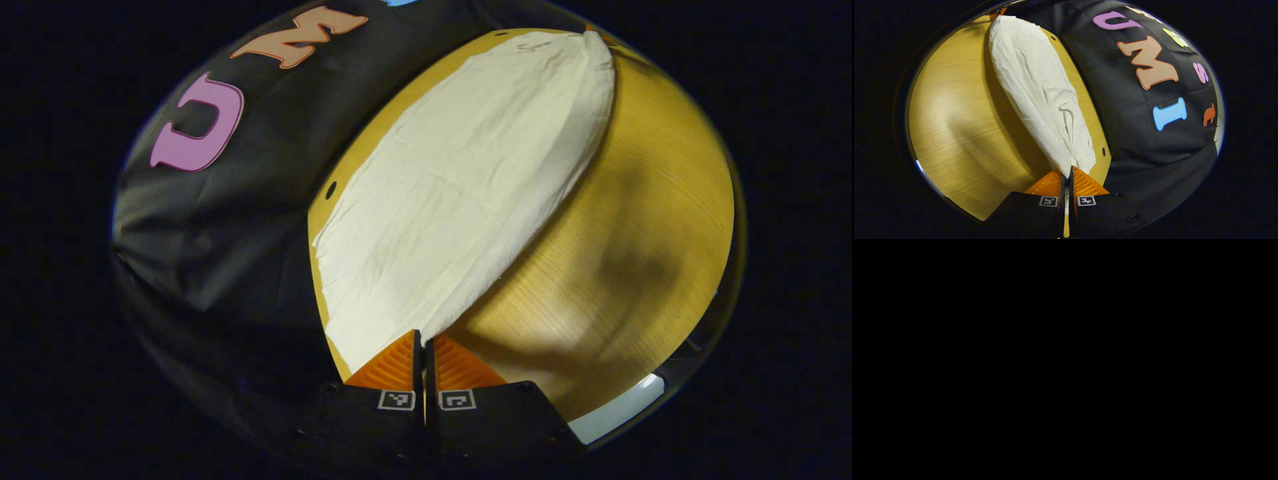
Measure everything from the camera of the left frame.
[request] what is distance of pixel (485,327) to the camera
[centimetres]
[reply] approximately 12.9 centimetres
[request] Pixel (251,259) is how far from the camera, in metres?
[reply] approximately 0.474 metres
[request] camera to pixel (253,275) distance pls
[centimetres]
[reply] approximately 47.9 centimetres
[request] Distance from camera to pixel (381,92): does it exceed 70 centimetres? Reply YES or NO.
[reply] NO
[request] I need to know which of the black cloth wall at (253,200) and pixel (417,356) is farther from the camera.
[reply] the black cloth wall at (253,200)
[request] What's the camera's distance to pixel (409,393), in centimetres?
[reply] approximately 6.4 centimetres
